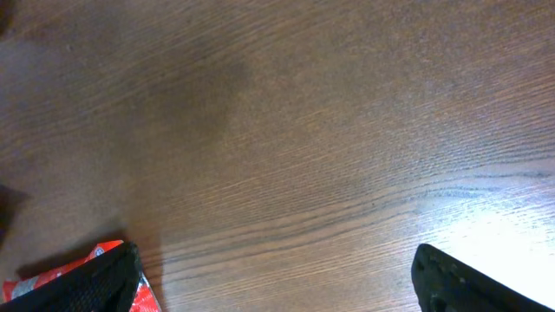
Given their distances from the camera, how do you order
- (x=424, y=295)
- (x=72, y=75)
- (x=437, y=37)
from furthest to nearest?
(x=72, y=75)
(x=437, y=37)
(x=424, y=295)

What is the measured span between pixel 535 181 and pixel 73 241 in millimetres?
415

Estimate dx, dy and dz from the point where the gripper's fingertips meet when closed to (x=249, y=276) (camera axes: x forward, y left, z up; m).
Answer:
(0.161, 0.023, -0.075)

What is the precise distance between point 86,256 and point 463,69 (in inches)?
15.05

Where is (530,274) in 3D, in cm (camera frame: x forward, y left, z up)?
(21.7, -19.8, -9.3)

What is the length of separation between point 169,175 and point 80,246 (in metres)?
0.13

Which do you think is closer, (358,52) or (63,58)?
(358,52)

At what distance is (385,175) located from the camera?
0.750 ft

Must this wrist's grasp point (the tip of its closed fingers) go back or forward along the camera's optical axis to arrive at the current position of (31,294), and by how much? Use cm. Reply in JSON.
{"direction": "back", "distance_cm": 3.4}

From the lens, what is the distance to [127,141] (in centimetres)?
26.5

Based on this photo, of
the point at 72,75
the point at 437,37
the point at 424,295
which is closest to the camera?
the point at 424,295

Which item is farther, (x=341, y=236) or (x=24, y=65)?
(x=24, y=65)

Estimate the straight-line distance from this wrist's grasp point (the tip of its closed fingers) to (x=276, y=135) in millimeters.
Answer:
155

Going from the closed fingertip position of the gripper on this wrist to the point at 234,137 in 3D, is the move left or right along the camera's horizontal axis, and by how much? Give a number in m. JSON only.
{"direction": "left", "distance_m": 0.035}

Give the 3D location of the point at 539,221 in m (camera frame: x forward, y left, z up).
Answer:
(0.213, -0.202, -0.051)

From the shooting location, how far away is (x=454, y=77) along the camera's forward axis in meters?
0.21

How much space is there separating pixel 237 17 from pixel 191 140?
11.4 cm

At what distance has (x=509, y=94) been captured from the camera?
8.25 inches

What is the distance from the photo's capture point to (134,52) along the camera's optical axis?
0.843 feet

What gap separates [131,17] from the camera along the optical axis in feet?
0.83

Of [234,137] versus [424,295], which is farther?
[234,137]

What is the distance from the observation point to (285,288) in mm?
251

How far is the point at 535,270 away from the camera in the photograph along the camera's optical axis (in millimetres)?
216

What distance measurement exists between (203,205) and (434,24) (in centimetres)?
24.2

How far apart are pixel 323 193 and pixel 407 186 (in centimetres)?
6.7

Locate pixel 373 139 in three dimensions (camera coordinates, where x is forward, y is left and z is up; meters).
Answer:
(0.228, -0.080, 0.013)

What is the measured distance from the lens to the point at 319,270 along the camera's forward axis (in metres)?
0.24
